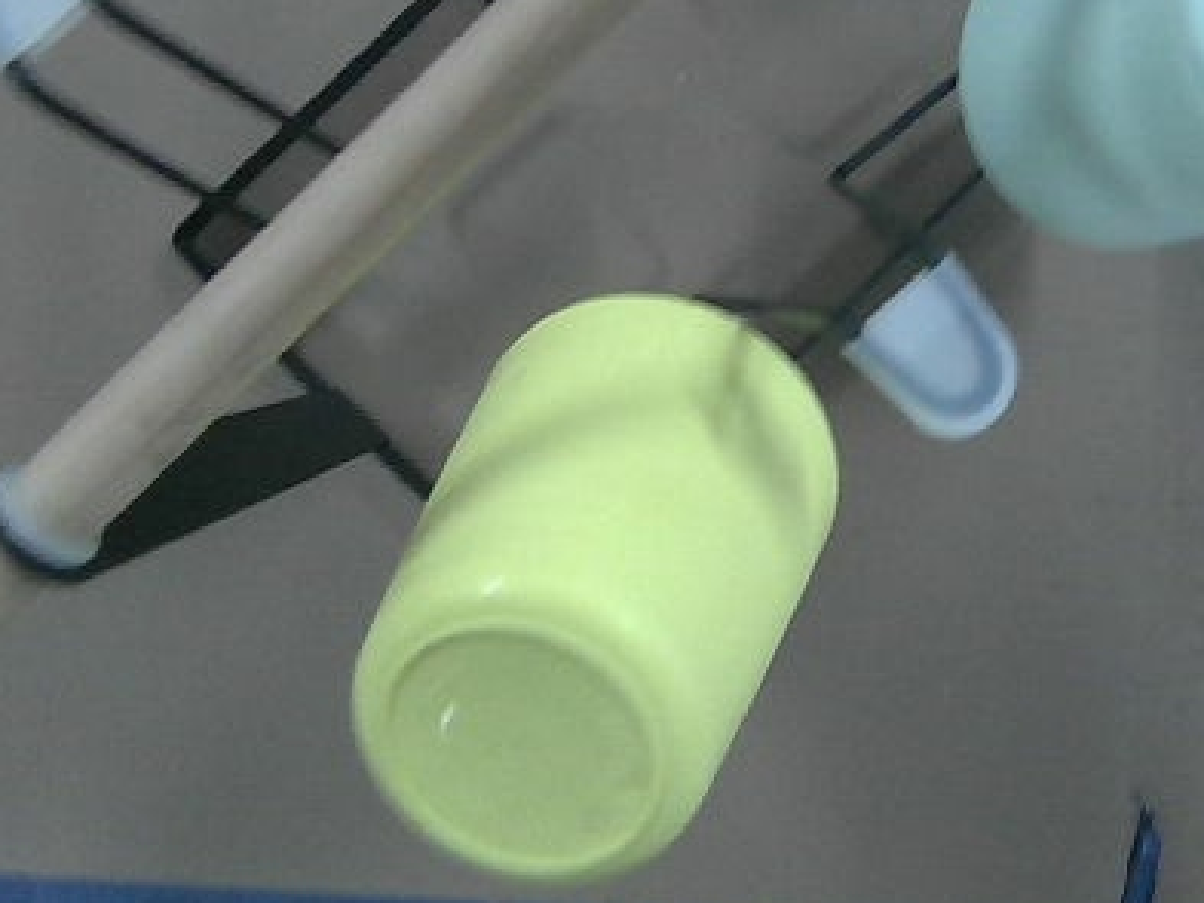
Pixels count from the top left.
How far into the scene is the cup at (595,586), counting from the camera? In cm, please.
21.8
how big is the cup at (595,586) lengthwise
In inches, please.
4.1
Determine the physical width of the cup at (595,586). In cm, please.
6.3
